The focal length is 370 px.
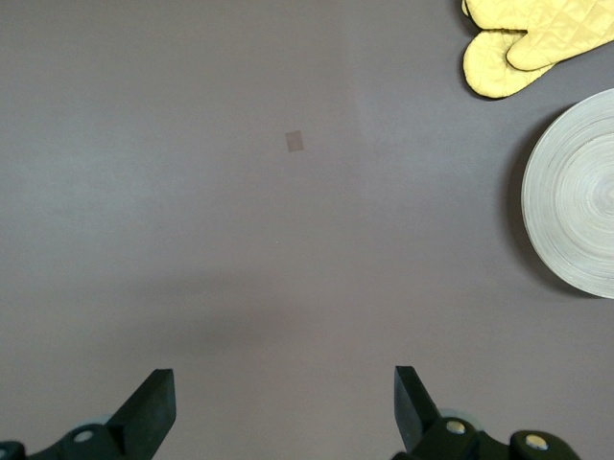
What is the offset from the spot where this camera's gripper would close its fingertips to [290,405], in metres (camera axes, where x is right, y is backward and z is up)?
(-0.022, -0.443, -0.220)

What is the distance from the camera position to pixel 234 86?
56.7 centimetres

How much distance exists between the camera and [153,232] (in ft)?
1.946

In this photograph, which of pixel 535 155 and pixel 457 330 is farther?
pixel 457 330

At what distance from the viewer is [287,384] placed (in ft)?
1.983

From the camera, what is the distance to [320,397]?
604 millimetres

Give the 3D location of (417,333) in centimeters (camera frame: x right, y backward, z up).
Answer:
(17.1, -58.7, -15.8)

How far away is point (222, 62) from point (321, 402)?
0.561 m

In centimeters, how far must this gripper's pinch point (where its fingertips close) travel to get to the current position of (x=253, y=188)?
44.2

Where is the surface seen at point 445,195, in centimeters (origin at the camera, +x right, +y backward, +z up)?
(20.7, -56.7, 5.9)

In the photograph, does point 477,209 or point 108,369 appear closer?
point 477,209

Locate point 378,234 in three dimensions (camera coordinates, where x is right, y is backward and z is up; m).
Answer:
(0.106, -0.576, 0.000)

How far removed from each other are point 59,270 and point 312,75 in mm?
515

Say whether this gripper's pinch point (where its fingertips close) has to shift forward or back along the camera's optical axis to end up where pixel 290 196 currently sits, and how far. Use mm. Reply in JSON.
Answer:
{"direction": "forward", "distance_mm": 413}

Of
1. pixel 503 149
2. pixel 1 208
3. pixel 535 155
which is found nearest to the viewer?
pixel 535 155

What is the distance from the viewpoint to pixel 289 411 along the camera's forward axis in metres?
0.609

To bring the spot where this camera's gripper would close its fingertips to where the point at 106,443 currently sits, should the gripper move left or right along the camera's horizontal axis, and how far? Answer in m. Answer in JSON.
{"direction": "left", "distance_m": 0.045}

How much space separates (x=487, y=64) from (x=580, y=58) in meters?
0.141

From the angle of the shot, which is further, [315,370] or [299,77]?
[315,370]

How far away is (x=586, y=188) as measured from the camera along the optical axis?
0.542 metres

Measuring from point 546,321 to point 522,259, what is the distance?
0.351 ft

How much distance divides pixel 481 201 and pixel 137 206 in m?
0.537

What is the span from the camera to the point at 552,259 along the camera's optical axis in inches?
20.90

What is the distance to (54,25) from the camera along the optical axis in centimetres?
57.2

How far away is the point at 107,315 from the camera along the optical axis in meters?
0.609

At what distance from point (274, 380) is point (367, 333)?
170 mm

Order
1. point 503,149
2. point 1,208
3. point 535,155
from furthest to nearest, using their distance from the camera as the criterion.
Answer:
point 1,208 → point 503,149 → point 535,155
